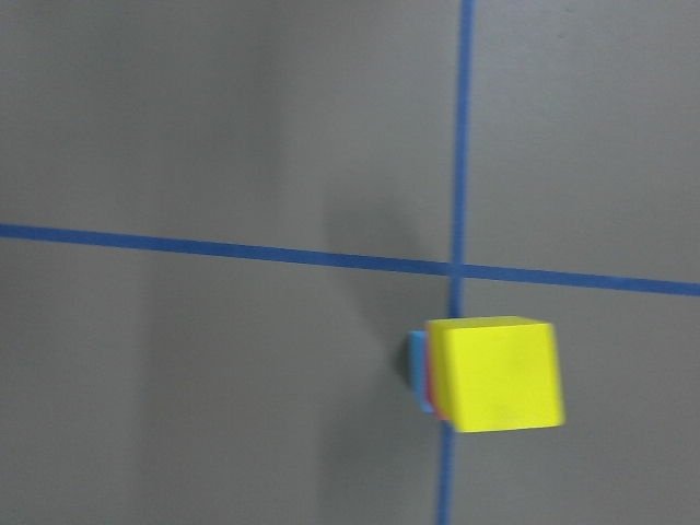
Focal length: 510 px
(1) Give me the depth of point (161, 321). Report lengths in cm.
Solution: About 38.1 cm
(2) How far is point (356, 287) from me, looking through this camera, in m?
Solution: About 0.386 m
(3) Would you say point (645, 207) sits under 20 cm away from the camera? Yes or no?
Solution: No
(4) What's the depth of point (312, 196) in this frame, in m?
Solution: About 0.385 m
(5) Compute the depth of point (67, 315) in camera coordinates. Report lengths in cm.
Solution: About 37.9 cm
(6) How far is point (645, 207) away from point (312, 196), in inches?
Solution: About 10.2 in
